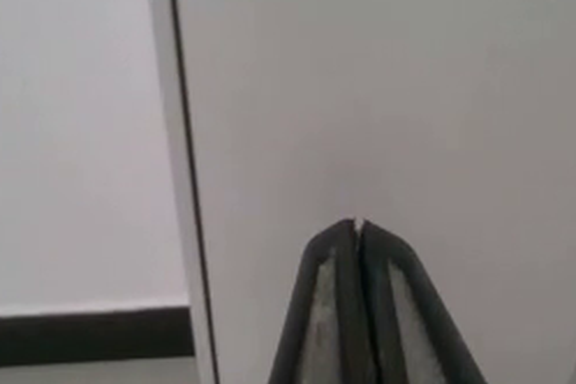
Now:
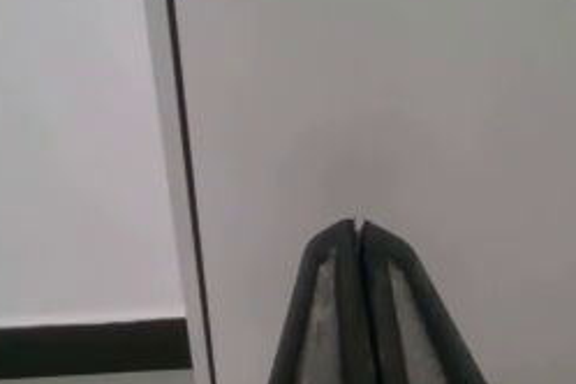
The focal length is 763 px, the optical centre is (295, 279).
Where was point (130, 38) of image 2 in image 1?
[133, 30]
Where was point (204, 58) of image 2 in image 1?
[205, 42]
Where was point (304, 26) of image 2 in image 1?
[299, 10]
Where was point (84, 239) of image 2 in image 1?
[88, 228]
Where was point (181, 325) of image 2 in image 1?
[185, 313]
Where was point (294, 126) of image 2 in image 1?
[291, 106]
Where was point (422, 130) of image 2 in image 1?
[412, 111]
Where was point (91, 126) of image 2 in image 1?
[95, 117]
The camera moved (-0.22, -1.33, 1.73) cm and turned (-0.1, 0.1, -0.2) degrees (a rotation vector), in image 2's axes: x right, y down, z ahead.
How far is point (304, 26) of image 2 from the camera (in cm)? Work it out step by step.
In image 1: (299, 10)
Lens distortion: small
Corrected for the turn = (299, 10) rotated by (0.1, -0.1, 0.2) degrees = (299, 9)
Parallax in y = 9 − 26 = -17 px
Pixels from centre = 9 − 279 = -270 px
Depth = (focal length × move down − pixels from centre × move ahead) / parallax = (763 × (-1.33) − (-270) × 1.73) / (-17) = (-1014.79 − (-467.1)) / (-17) = -547.69 / (-17) = 32.2 cm
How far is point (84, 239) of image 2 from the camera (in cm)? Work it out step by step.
In image 1: (88, 228)
Lens distortion: small
Corrected for the turn = (88, 228) rotated by (0.1, -0.1, 0.2) degrees = (87, 226)
Parallax in y = 226 − 239 = -13 px
Pixels from centre = 226 − 279 = -53 px
Depth = (focal length × move down − pixels from centre × move ahead) / parallax = (763 × (-1.33) − (-53) × 1.73) / (-13) = (-1014.79 − (-91.69)) / (-13) = -923.1 / (-13) = 71.0 cm
